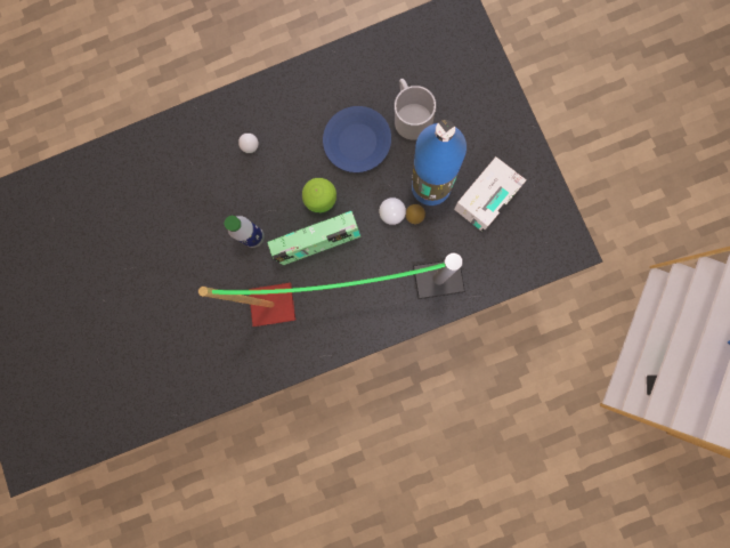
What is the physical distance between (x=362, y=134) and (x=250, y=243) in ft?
1.152

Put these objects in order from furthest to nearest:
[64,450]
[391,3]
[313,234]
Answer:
[391,3], [64,450], [313,234]

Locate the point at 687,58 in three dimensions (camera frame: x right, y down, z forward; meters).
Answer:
(1.274, -0.850, 1.920)

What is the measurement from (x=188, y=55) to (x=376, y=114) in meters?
1.367

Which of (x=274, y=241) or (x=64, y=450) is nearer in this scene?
(x=274, y=241)

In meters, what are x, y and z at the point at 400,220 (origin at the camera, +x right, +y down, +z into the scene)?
(0.077, -0.114, 1.043)

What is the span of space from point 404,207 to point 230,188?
1.309 ft

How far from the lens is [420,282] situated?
104.1 cm

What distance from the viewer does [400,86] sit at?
1067 mm

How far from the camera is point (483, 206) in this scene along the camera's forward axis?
3.290 feet

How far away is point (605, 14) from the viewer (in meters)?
1.962

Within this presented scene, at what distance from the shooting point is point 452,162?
0.830 metres

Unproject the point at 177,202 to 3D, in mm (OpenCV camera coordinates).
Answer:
(-429, -163, 1111)

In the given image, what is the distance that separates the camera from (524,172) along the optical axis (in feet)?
3.505

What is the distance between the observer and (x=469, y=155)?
1.080m

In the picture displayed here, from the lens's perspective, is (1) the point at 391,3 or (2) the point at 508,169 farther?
(1) the point at 391,3

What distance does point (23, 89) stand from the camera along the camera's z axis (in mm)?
2087

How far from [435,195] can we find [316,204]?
249 mm

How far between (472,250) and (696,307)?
0.938 meters

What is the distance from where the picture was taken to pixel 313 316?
1.062 meters

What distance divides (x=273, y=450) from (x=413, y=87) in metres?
1.423

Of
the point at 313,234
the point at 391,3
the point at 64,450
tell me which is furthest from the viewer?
the point at 391,3

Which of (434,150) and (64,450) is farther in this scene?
(64,450)
